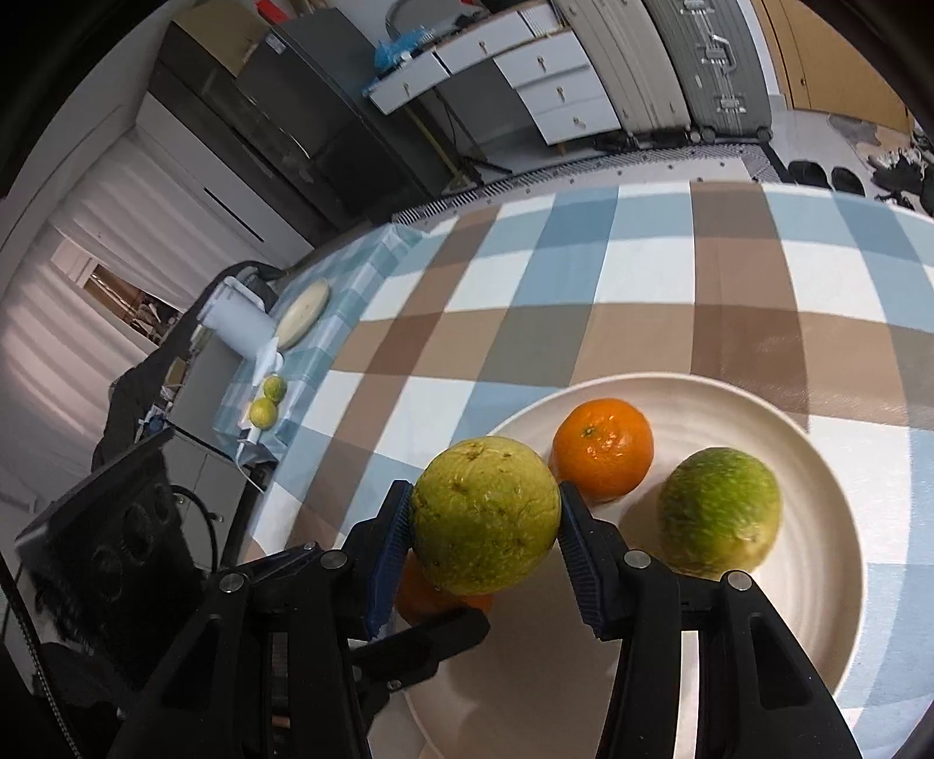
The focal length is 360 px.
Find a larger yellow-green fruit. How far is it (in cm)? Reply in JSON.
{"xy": [488, 501], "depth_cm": 8.9}
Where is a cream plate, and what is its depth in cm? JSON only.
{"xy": [530, 694], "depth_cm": 11.8}
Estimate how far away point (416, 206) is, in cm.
185.3
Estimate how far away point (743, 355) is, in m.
0.147
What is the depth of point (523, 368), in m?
0.219
